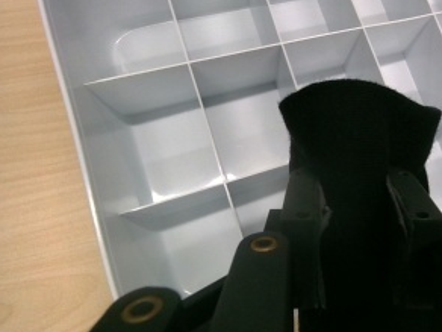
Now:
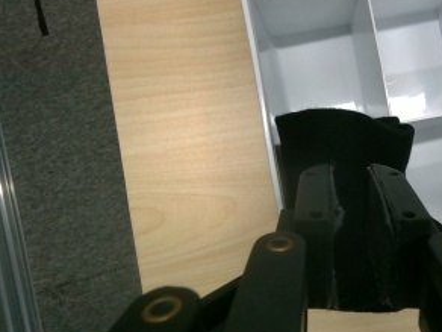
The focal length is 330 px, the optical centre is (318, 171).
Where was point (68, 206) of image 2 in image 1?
out of view
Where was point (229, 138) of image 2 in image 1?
[87, 215]
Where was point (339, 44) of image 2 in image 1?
[191, 118]
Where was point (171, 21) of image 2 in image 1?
[18, 110]
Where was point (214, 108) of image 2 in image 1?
[69, 188]
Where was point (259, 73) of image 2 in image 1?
[82, 155]
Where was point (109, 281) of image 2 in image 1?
out of view
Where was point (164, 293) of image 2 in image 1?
on the gripper
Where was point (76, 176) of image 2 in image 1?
out of view
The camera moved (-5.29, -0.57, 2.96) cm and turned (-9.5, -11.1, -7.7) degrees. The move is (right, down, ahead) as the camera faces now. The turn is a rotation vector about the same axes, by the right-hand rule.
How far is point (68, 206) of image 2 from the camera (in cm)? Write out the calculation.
In image 1: out of view, so can't triangulate
Estimated depth: about 88.2 cm
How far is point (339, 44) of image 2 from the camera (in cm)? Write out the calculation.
In image 1: (191, 118)
Lens distortion: small
Corrected for the turn = (191, 118) rotated by (9.5, 11.1, 7.7) degrees = (268, 52)
Shift in x = 268 - 339 = -71 px
Pixels from centre = 268 - 318 = -50 px
Depth = (focal length * move right - pixels from centre * move ahead) / shift = (330 * (-5.29) - (-50) * 2.96) / (-71) = (-1745.7 - (-148)) / (-71) = -1597.7 / (-71) = 22.5 cm
